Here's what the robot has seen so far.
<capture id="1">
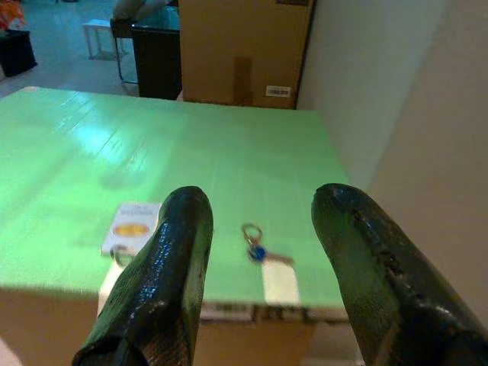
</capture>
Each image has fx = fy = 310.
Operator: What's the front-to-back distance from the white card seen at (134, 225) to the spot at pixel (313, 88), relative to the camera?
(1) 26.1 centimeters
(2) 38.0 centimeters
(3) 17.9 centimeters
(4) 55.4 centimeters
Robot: (2)
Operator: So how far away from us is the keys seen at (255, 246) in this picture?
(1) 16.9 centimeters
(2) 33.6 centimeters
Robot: (2)
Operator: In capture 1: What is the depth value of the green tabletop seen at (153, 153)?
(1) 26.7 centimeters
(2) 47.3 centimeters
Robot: (2)
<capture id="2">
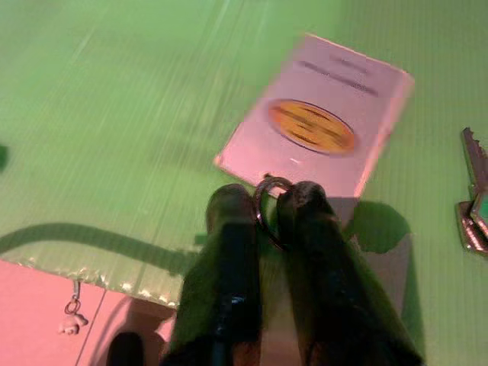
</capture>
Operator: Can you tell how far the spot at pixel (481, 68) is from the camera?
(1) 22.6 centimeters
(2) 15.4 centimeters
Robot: (2)
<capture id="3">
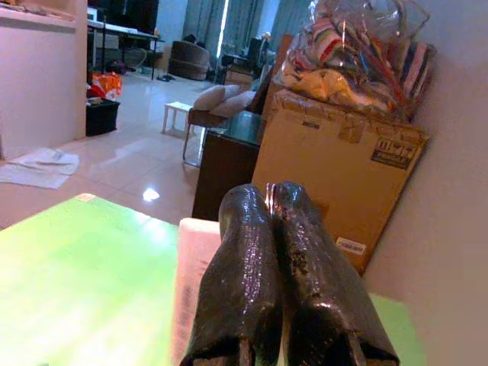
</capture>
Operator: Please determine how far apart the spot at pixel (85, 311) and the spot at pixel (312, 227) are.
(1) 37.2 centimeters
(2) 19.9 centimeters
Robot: (1)
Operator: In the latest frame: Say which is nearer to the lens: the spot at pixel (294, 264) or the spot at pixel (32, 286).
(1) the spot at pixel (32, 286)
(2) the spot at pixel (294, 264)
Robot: (2)
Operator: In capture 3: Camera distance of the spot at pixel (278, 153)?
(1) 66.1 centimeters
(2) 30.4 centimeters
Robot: (1)
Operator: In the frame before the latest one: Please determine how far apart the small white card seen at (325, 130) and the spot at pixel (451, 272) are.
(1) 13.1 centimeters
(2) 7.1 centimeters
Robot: (2)
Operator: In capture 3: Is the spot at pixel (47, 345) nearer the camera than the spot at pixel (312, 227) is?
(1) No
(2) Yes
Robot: (1)
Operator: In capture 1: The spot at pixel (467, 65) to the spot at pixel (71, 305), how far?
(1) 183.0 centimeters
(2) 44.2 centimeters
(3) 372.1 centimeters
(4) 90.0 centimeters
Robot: (2)
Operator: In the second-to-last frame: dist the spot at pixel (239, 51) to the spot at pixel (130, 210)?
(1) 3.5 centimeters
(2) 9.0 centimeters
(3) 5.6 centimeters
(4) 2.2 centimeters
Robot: (2)
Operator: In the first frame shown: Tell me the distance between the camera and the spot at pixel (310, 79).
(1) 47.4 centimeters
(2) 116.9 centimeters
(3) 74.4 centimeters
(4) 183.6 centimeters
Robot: (3)
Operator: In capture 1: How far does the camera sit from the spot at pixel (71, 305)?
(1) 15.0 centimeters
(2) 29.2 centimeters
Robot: (2)
